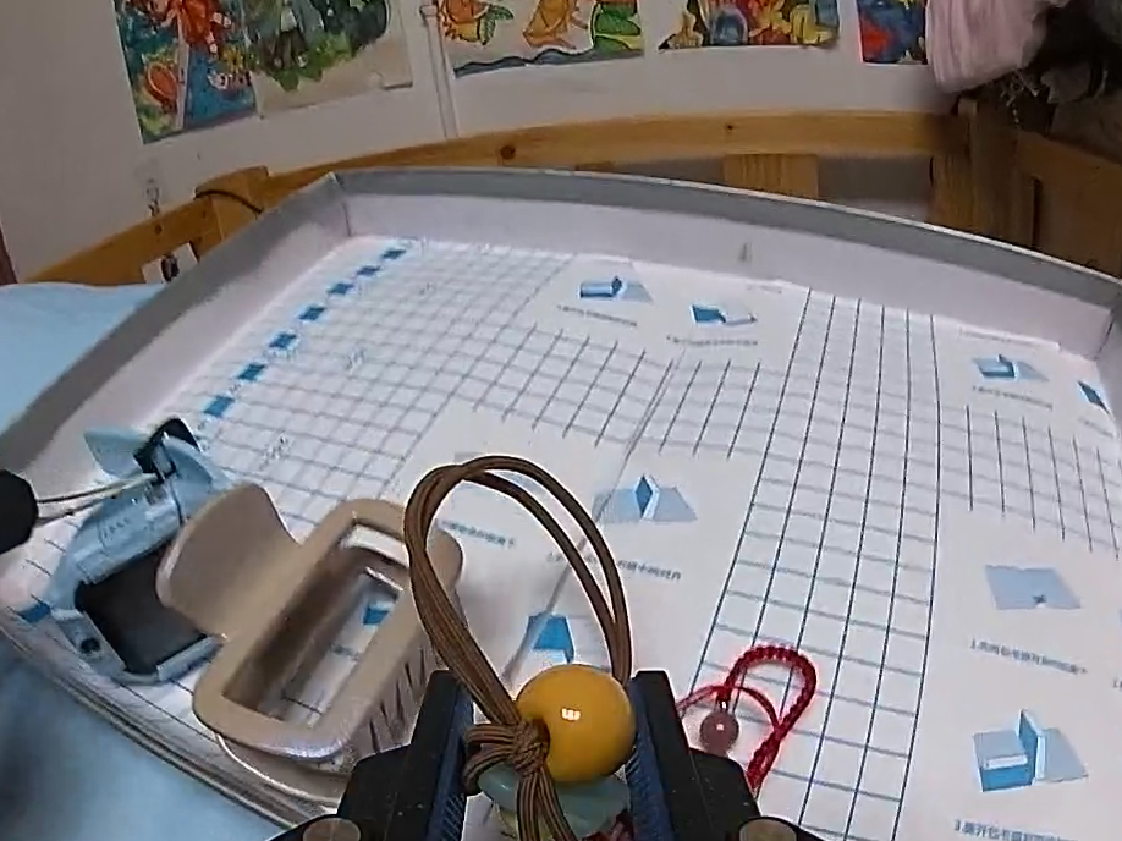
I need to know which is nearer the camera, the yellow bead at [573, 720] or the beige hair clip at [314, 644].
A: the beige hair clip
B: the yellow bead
B
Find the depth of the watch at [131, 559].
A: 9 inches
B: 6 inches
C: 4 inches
B
